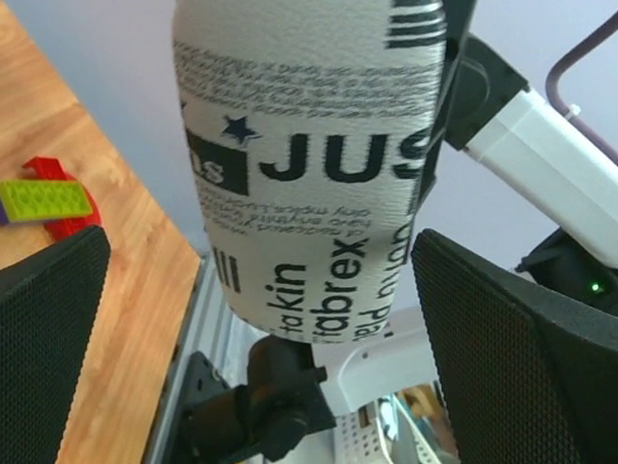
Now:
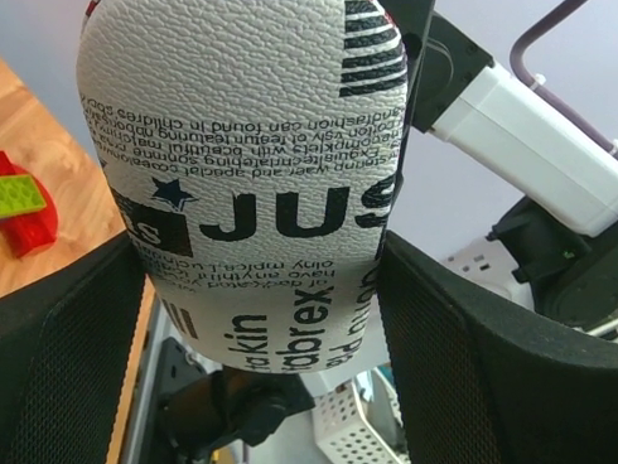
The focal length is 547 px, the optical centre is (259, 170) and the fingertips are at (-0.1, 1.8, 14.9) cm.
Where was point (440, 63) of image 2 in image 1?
[476, 83]
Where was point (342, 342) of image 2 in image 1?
[371, 306]
